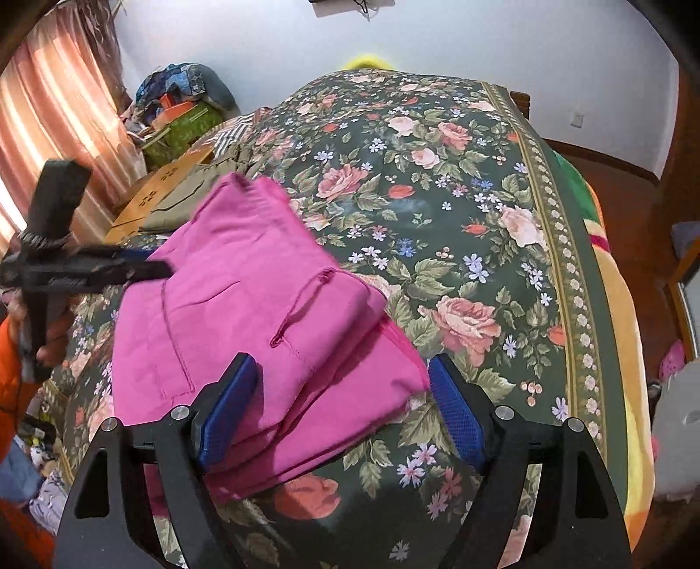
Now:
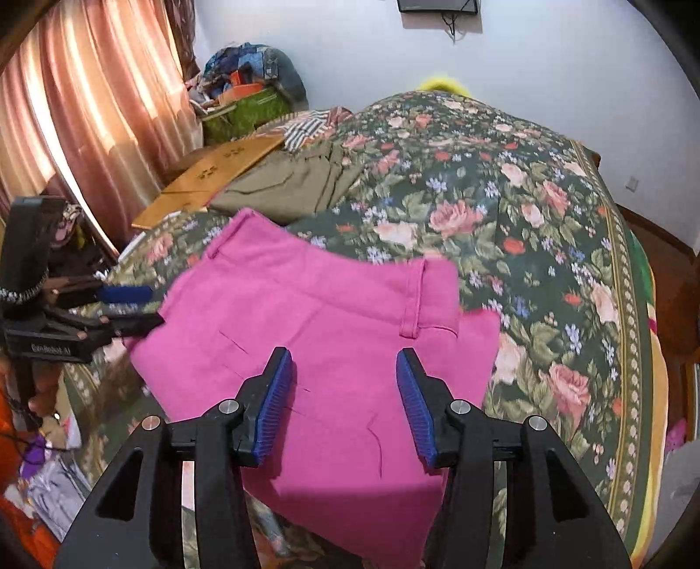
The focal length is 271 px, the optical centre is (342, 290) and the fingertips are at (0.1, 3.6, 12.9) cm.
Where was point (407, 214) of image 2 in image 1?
[297, 191]
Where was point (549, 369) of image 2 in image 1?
[437, 303]
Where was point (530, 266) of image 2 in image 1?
[420, 206]
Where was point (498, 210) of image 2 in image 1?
[383, 162]
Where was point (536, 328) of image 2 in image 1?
[424, 265]
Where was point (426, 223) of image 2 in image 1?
[314, 194]
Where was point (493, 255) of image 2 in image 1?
[377, 206]
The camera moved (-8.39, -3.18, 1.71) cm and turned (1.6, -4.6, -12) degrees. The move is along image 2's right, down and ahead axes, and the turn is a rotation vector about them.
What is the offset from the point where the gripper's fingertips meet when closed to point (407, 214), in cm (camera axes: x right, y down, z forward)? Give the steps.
Same point in image 1: (297, 191)
Lens distortion: too large to triangulate
Depth by eye ≈ 31.5 cm
Right of the camera ≈ 8.0 cm
Down from the camera ≈ -9.3 cm
From the fingertips = (right, down, depth) - fingertips = (8.0, -9.3, 31.5) - (0.1, 3.6, 12.9) = (7.9, -12.9, 18.6) cm
Would the fingertips close on that exact spot? no
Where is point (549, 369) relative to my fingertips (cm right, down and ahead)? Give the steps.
Same point in image 1: (437, 303)
Lens distortion: too large to triangulate
Depth by eye ≈ 15.7 cm
Right of the camera ≈ 16.1 cm
Down from the camera ≈ 6.1 cm
From the fingertips = (right, down, depth) - fingertips = (16.1, 6.1, 15.7) - (0.1, 3.6, 12.9) = (16.0, 2.5, 2.8) cm
Would the fingertips close on that exact spot? no
